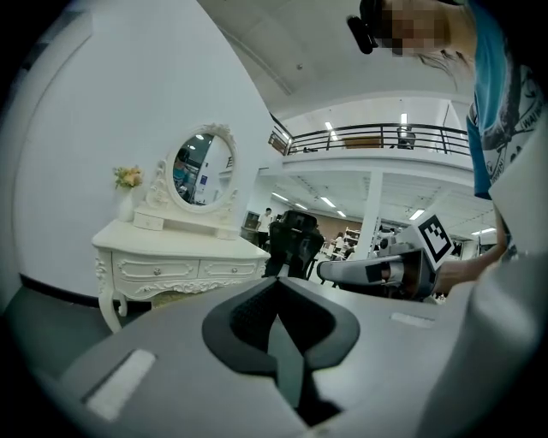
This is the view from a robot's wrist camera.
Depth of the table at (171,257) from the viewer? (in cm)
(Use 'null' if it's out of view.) ~45.7 centimetres
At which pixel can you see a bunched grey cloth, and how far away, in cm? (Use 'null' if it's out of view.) null
